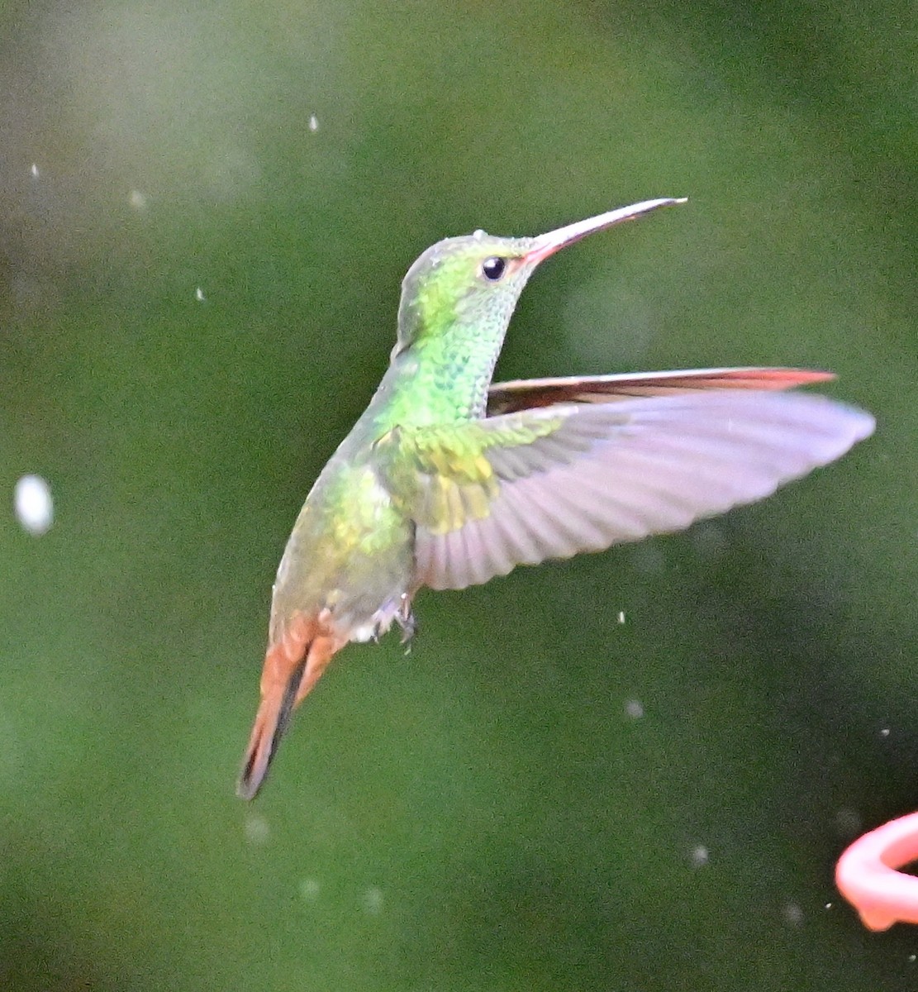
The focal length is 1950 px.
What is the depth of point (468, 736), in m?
0.341
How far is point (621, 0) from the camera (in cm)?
31.2
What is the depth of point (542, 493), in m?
0.231
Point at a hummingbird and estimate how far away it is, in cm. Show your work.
Pixel: (510, 465)
Endpoints: (277, 579), (832, 376)
Size in pixels = √((832 - 277)² + (579 - 376)²) = 591 px
True size ≈ 7.4 cm
Depth = focal length × true size / size in pixels = 1950 × 7.4 / 591 = 24.4 cm
